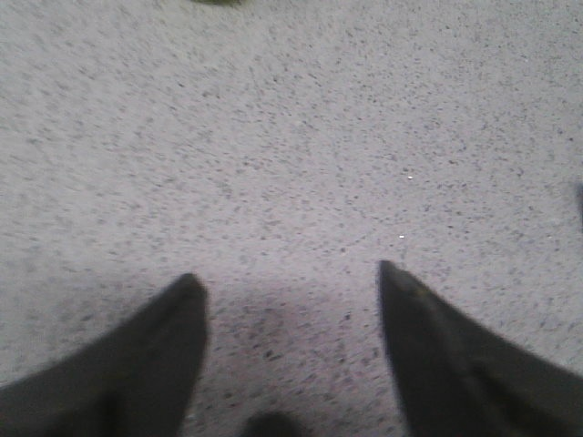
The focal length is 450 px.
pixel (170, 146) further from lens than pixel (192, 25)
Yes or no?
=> No.
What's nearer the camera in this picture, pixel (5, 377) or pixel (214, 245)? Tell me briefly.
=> Depth-wise, of pixel (5, 377) and pixel (214, 245), the nearer is pixel (5, 377).
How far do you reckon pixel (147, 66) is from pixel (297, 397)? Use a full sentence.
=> The real-world distance between pixel (147, 66) and pixel (297, 397) is approximately 7.1 inches.
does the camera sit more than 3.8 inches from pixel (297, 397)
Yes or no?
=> Yes.
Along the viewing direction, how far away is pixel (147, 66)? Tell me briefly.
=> The camera is separated from pixel (147, 66) by 9.4 inches.
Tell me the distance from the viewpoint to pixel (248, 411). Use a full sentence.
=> The distance from the camera to pixel (248, 411) comes out to 7.1 inches.
